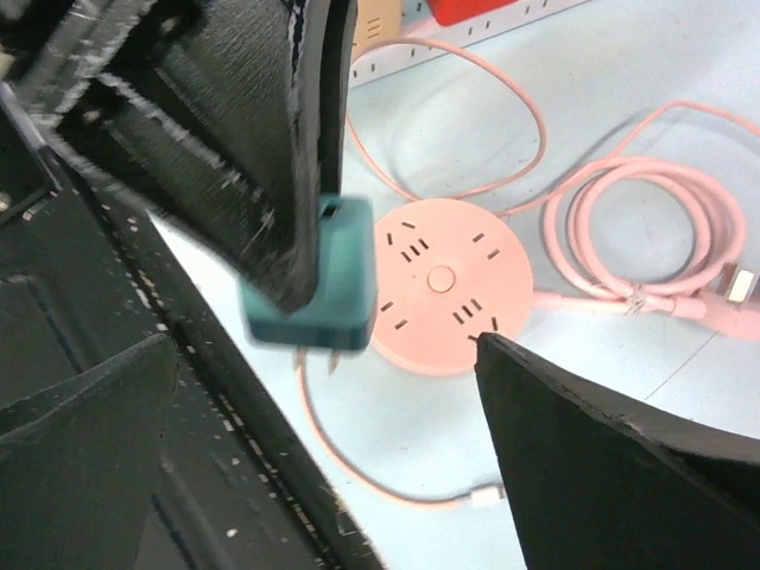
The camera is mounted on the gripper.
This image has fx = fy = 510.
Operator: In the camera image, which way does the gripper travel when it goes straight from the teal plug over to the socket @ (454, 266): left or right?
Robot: right
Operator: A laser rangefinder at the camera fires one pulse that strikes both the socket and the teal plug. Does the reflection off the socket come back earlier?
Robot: no
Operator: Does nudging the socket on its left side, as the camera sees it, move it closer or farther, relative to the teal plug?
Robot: farther
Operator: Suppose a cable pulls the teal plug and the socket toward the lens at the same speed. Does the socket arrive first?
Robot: no
